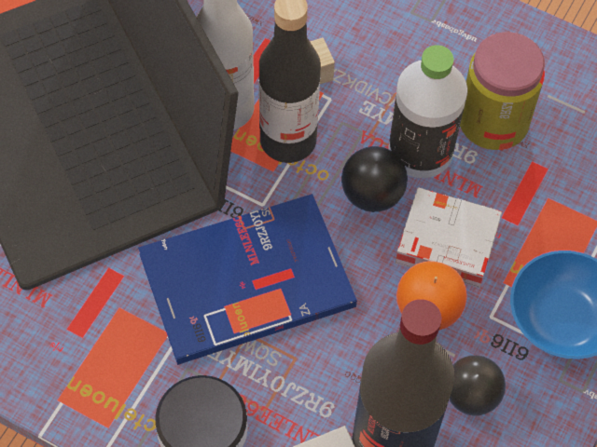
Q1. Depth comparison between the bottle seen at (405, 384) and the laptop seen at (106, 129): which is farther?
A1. The laptop.

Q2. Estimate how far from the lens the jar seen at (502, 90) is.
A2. 1.38 m.

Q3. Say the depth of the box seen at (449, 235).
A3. 1.40 m.

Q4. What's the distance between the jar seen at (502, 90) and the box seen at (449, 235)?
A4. 0.15 m.

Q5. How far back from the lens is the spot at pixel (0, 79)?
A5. 1.50 m.

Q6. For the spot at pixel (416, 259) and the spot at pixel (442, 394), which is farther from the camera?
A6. The spot at pixel (416, 259).

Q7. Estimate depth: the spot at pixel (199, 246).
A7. 1.41 m.

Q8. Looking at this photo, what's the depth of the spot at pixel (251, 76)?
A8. 1.43 m.

